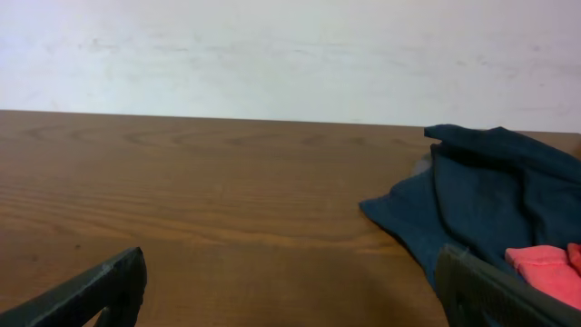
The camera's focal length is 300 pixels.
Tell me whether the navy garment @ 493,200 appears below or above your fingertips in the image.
Above
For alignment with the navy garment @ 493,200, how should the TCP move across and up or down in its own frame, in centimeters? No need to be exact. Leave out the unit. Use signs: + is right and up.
23, -10
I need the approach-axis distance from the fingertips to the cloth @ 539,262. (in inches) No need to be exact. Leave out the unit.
5
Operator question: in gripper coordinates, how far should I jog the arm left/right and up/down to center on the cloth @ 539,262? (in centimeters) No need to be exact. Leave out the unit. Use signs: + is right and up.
23, -12
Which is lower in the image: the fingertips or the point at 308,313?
The point at 308,313
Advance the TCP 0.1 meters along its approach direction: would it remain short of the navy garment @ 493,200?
Yes
